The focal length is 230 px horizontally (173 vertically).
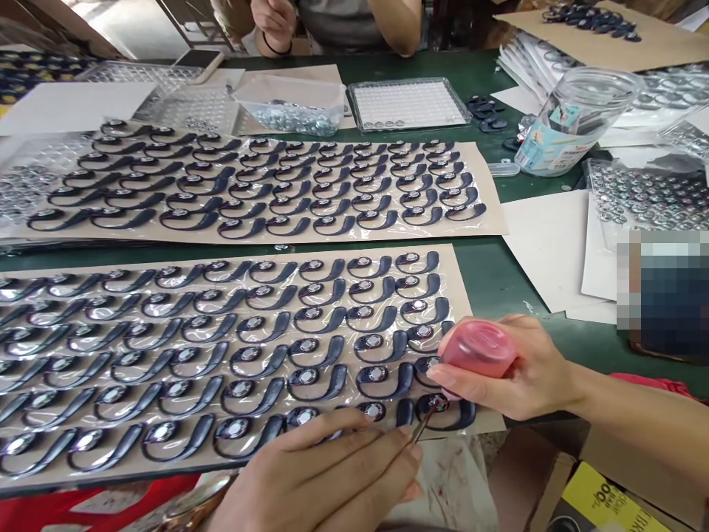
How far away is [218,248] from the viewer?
332mm

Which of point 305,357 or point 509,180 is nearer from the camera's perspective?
point 305,357

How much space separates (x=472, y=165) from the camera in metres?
0.312

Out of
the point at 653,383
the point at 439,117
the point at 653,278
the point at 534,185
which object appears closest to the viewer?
the point at 653,383

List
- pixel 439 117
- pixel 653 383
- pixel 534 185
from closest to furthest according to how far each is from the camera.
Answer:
pixel 653 383
pixel 534 185
pixel 439 117

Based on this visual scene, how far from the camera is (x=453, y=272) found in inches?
10.22

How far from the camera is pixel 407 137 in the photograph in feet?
1.356

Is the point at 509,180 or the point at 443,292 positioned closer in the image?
the point at 443,292

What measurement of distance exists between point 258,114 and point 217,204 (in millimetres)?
264

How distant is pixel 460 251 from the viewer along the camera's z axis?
27.5 centimetres

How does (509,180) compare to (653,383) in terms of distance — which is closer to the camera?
(653,383)

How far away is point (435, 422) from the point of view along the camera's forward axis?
0.190 metres

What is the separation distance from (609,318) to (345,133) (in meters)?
0.577

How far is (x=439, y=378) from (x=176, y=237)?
352 millimetres

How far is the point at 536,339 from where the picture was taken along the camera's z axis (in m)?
0.123

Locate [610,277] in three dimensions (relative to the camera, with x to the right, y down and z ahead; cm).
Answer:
(29.4, 1.8, 20.5)

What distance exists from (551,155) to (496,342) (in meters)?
0.364

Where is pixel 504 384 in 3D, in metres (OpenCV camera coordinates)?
(0.090, 0.095, 0.123)

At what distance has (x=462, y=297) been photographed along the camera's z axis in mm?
242

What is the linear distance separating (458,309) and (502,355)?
12.4cm

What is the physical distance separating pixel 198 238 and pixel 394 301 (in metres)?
0.257

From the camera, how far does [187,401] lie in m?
0.249

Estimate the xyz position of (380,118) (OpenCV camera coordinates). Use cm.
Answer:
(5.1, -37.2, 43.1)
